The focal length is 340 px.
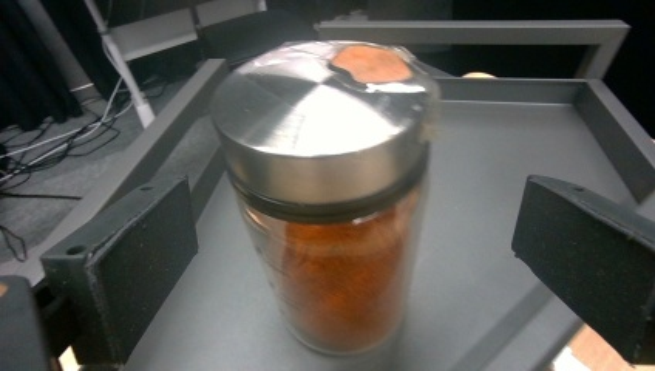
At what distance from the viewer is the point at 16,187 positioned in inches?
58.61

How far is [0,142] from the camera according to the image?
167.9 centimetres

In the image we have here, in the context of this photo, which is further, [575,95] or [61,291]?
[575,95]

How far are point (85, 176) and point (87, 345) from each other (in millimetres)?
1786

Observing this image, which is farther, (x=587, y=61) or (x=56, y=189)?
(x=56, y=189)

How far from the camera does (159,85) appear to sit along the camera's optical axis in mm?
2137

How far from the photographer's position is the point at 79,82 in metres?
1.953

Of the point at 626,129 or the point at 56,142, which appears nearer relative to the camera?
the point at 626,129

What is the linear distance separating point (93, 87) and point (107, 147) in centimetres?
58.5

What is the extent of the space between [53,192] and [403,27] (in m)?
1.731

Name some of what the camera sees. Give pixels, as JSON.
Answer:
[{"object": "spice jar", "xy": [328, 192]}]

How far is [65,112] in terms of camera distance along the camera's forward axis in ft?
5.995

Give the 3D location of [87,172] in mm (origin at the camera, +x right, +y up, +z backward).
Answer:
(-1103, 62, -1526)

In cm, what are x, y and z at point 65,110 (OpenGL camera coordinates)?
(-144.2, 41.5, -182.8)

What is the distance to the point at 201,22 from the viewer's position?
5.791 feet

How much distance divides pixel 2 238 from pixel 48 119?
0.812 metres

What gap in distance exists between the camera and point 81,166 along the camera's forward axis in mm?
1554

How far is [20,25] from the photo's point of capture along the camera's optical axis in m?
1.625
